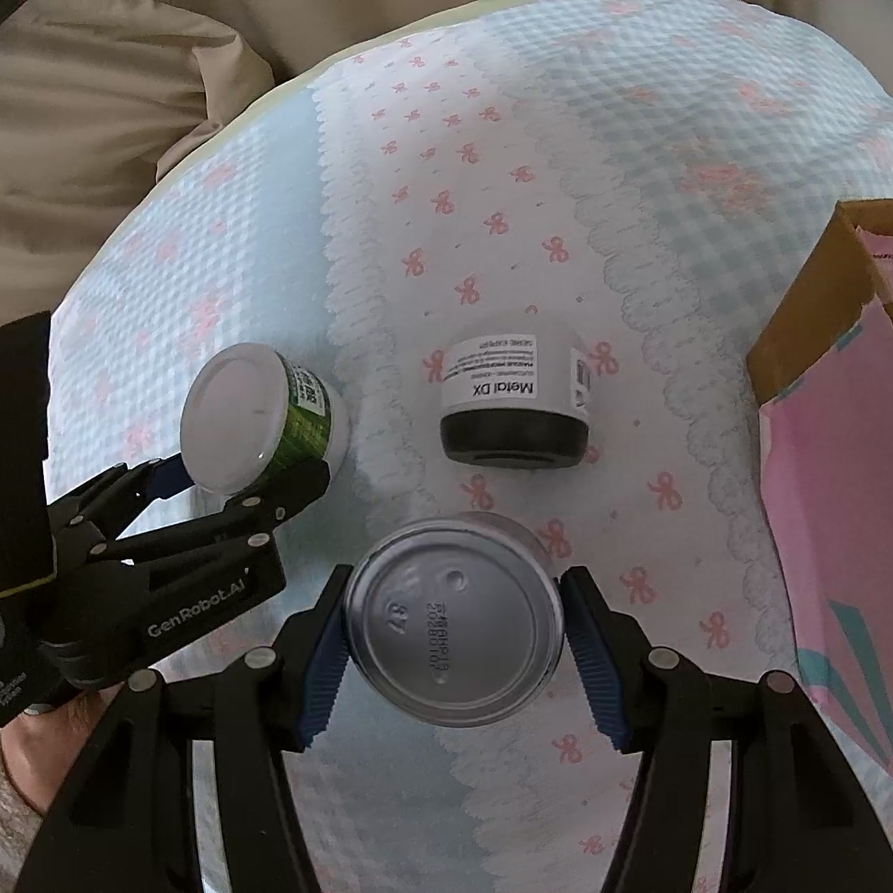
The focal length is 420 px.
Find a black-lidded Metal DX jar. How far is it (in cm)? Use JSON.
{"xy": [516, 406], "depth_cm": 13.1}
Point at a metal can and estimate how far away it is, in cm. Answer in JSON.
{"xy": [455, 619], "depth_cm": 9.6}
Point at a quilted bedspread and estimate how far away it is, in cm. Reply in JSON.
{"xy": [513, 172], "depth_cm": 19.4}
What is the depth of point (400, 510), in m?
0.187
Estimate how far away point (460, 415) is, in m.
0.140
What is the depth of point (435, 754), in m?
0.163
